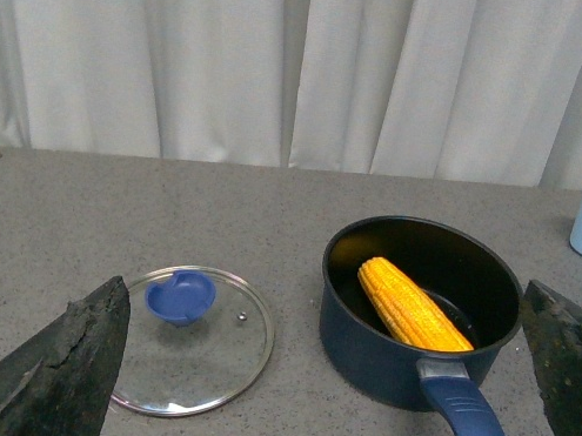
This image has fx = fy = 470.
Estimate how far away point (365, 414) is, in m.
0.383
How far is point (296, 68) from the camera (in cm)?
64.8
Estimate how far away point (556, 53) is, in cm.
61.3
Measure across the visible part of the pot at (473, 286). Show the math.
Physical span ≈ 14.3 cm
Edges: (325, 349), (500, 348)
Apparent span = √((500 - 325)² + (349 - 348)²) = 175 px
